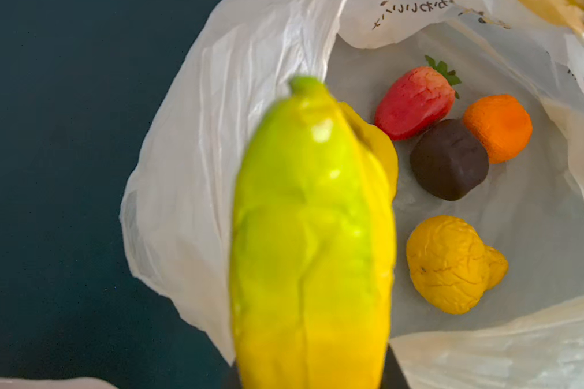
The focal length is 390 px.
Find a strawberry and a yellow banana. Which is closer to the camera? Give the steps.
Strawberry: at (417, 101), depth ≈ 34.3 cm
Yellow banana: at (311, 249), depth ≈ 6.6 cm
Compare the depths: 6.6 < 34.3
Closer to the camera: yellow banana
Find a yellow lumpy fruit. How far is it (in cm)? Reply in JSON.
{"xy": [450, 264], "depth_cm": 28.7}
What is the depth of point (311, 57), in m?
0.16
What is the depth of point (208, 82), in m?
0.17
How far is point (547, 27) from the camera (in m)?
0.14
